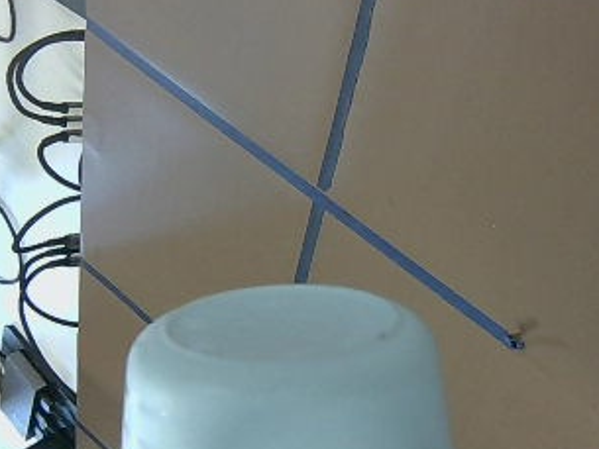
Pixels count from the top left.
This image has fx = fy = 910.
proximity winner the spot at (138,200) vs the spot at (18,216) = the spot at (138,200)
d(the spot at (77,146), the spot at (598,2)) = 55.0 cm
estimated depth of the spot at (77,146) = 83.9 cm
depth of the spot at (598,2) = 40.0 cm
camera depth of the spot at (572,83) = 42.4 cm
